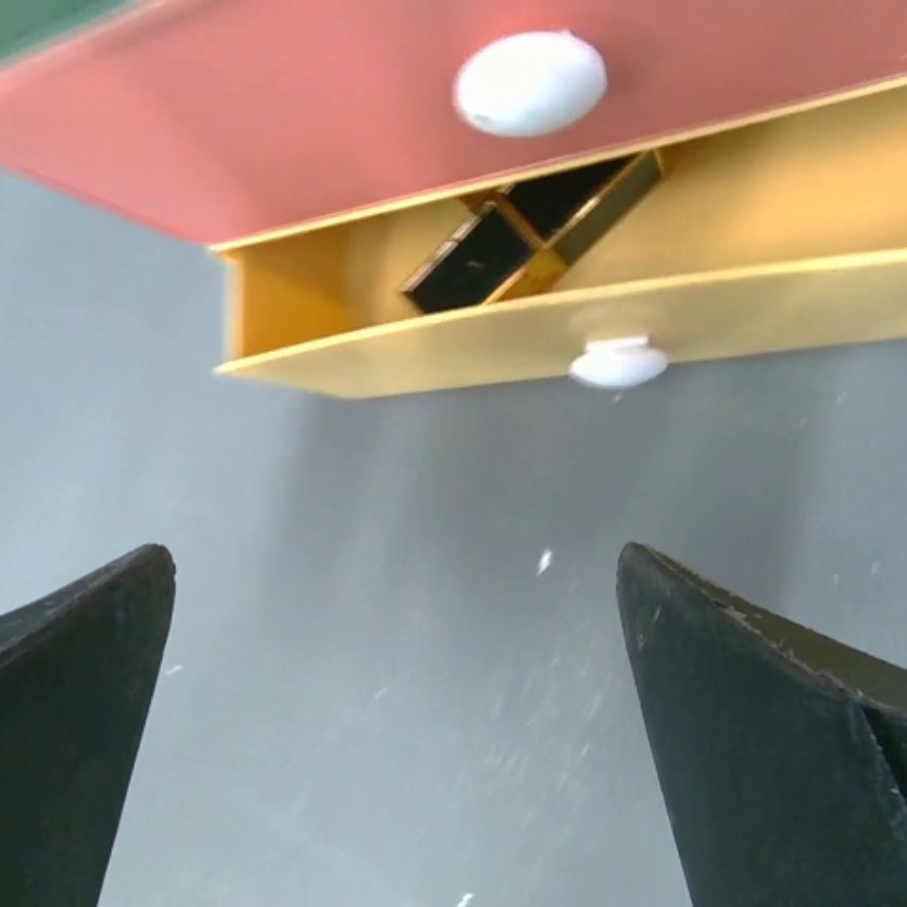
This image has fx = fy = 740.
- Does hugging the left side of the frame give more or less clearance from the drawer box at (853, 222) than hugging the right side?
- More.
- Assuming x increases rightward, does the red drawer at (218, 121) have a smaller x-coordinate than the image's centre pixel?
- Yes.
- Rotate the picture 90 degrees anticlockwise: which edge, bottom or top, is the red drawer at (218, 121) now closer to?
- Bottom.
